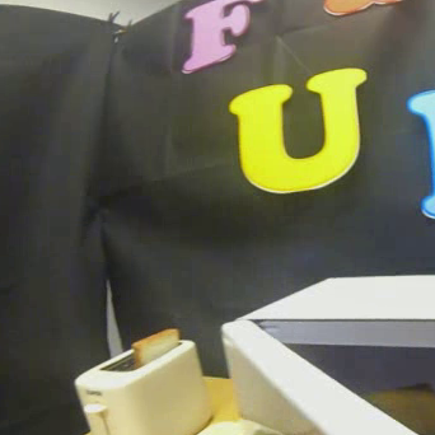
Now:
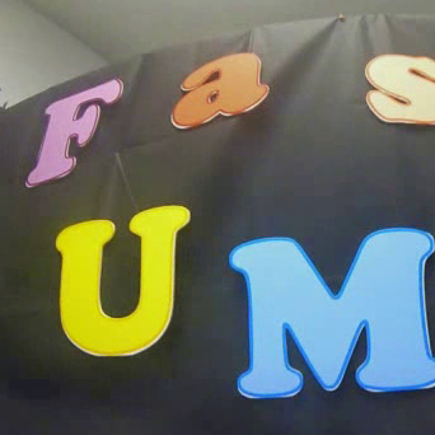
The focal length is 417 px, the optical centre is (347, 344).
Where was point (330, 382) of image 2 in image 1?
out of view
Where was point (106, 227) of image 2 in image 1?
[282, 89]
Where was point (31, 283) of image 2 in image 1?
[202, 146]
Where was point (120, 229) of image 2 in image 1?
[297, 90]
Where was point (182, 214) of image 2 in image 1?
[359, 74]
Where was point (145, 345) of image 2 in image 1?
[333, 177]
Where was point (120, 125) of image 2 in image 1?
[272, 17]
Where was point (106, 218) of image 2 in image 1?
[281, 83]
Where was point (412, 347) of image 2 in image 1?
out of view
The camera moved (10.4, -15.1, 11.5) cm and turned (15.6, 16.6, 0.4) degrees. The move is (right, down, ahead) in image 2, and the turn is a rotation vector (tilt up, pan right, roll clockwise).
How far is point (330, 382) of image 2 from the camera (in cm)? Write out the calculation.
Same point in image 1: out of view, so can't triangulate
Estimated depth ≈ 66.8 cm
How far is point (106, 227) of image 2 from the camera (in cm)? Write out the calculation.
Same point in image 1: (282, 89)
Lens distortion: too large to triangulate
Estimated depth ≈ 71.8 cm
